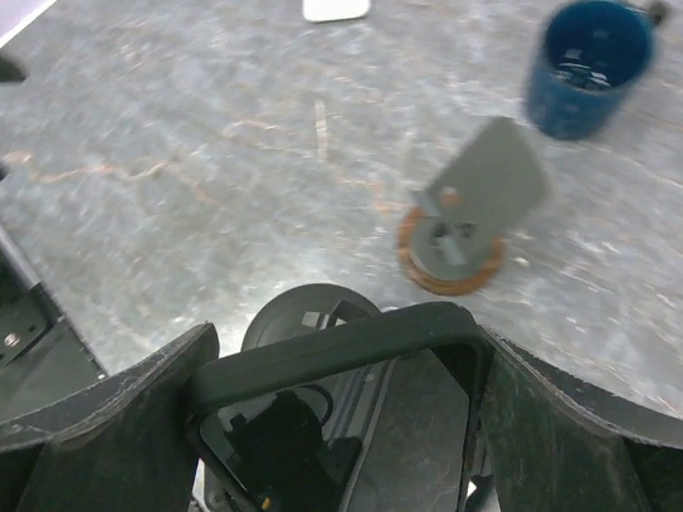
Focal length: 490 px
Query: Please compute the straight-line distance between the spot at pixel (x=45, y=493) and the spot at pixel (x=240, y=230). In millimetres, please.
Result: 426 millimeters
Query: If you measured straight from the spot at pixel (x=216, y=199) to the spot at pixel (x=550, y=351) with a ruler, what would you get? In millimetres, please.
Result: 340 millimeters
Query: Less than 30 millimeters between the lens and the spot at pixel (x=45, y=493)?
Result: No
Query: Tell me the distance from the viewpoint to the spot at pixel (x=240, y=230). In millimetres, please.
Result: 481 millimeters
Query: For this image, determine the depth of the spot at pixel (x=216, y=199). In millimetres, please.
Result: 494 millimeters
